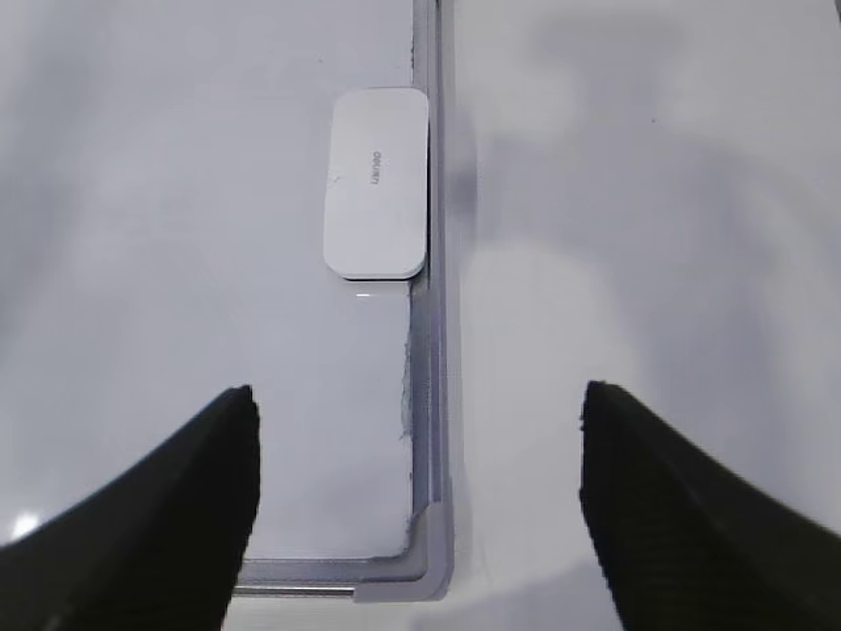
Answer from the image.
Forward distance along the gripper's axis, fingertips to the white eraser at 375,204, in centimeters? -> That'd be 27.3 cm.
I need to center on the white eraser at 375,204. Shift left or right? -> For the white eraser at 375,204, it's left.
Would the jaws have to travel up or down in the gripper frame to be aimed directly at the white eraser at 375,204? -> It's down in the gripper's frame.
